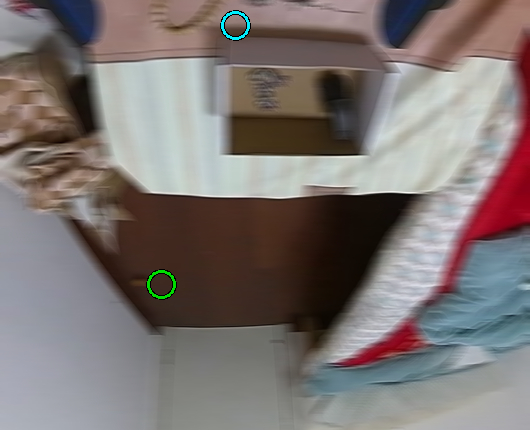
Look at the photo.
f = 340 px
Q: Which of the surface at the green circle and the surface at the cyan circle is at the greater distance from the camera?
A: surface at the green circle
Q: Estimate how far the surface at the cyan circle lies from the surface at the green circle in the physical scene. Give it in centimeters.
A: 168.4
